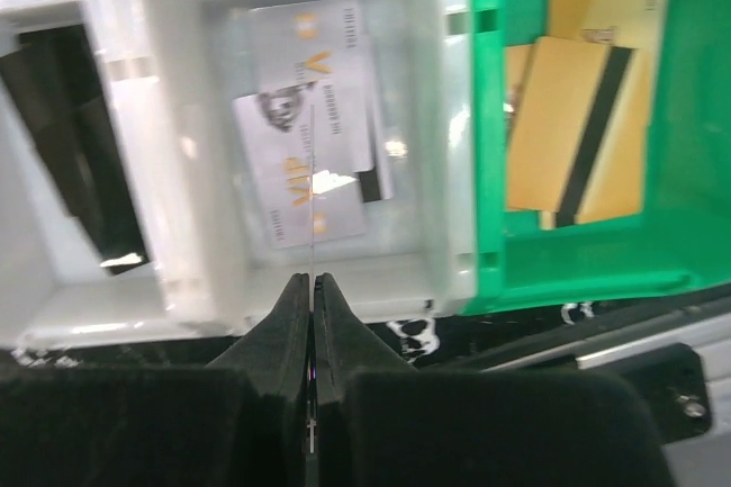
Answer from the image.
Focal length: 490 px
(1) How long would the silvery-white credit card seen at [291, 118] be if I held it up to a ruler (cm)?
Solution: 8.4 centimeters
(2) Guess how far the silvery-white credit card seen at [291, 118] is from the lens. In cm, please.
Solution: 24.9 centimeters
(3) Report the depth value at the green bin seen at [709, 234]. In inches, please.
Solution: 8.6 inches
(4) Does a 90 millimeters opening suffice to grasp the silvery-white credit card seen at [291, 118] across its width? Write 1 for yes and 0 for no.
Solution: 1
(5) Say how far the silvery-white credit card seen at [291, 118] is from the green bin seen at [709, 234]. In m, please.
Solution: 0.201 meters
